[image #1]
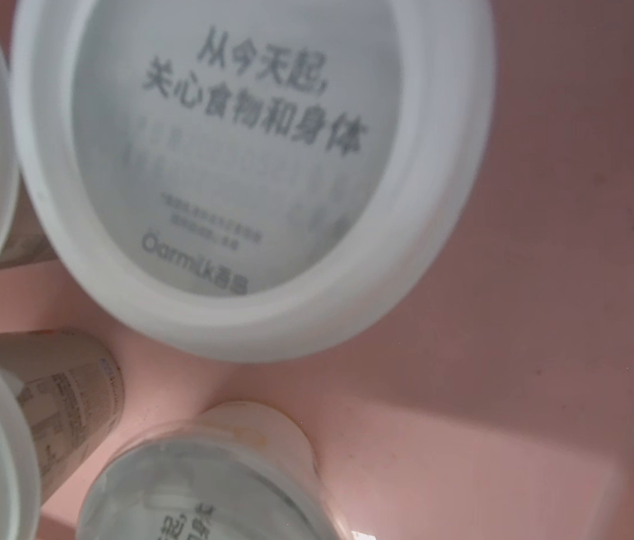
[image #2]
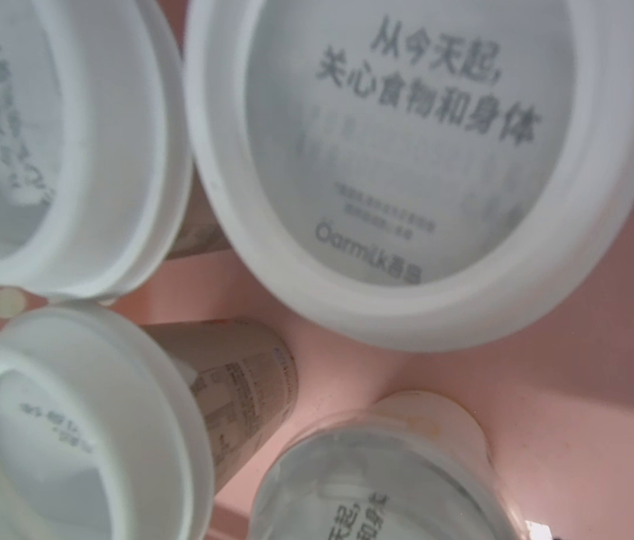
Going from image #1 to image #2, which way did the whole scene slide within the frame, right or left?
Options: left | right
right
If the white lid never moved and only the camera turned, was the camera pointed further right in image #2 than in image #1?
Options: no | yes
no
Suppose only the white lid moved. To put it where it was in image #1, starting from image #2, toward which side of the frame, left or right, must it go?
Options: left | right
left
